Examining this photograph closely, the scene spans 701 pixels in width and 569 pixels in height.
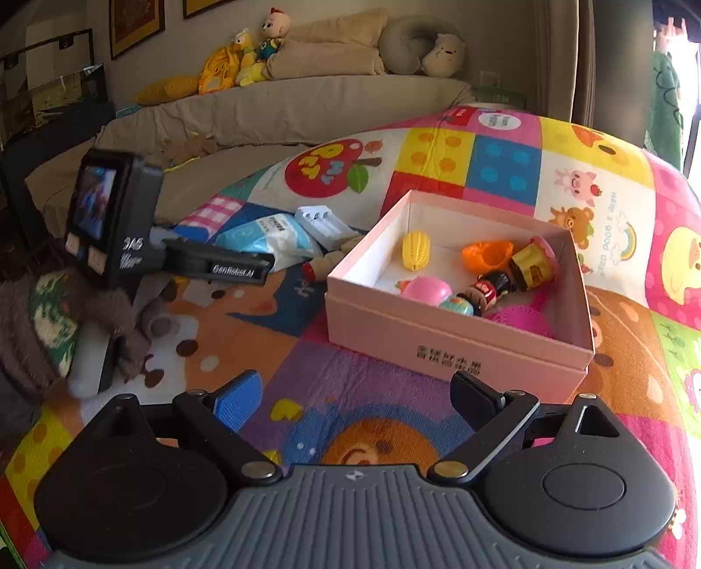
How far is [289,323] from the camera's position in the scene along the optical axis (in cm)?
29.6

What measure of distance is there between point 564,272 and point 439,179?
20.6 cm

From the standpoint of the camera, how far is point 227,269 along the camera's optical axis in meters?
0.190

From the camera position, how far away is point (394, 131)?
453 mm

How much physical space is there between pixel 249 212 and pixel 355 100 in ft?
2.573

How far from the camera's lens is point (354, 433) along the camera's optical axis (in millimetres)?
209

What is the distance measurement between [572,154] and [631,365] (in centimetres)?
30.5

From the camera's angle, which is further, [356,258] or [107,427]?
[356,258]

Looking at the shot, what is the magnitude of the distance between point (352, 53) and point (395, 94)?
241mm

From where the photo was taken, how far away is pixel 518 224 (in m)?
0.325

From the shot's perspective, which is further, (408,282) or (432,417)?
(408,282)

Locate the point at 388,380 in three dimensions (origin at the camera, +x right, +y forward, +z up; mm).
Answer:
(26, 245, -64)

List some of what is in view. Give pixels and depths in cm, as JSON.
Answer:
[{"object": "pink box", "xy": [456, 337], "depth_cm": 21.3}, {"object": "yellow corn toy", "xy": [416, 250], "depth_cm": 34.9}, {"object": "pink pig toy", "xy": [427, 291], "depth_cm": 27.0}]

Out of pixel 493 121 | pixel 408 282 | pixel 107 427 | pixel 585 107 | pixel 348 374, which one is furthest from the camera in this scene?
pixel 585 107

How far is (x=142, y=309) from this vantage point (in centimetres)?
18.1

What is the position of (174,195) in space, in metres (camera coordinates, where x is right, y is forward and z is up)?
(-0.530, 0.826, 0.297)

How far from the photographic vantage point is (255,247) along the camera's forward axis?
33.1cm

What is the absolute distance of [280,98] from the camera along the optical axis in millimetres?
1065
